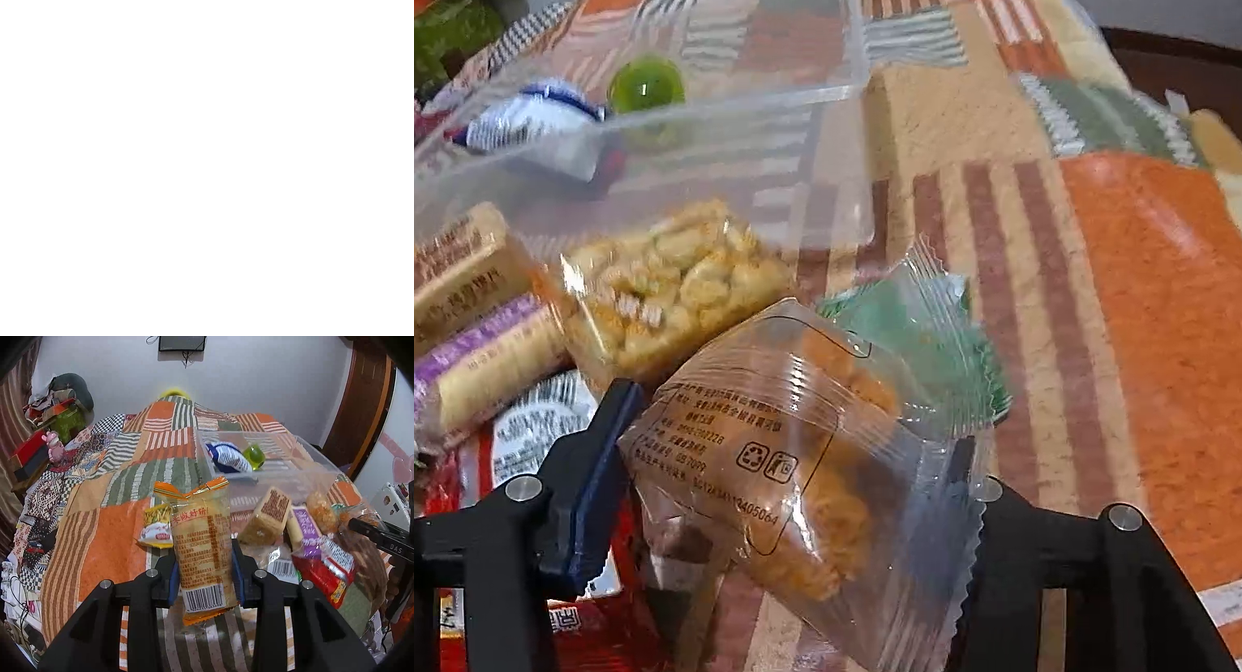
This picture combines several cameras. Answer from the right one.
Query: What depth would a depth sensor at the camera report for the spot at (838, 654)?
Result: 10.8 cm
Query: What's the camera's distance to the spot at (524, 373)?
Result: 13.8 cm
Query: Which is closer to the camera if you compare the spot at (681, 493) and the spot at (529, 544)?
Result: the spot at (529, 544)
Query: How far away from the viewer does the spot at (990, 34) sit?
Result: 42.5 cm
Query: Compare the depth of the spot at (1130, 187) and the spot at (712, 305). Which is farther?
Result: the spot at (1130, 187)
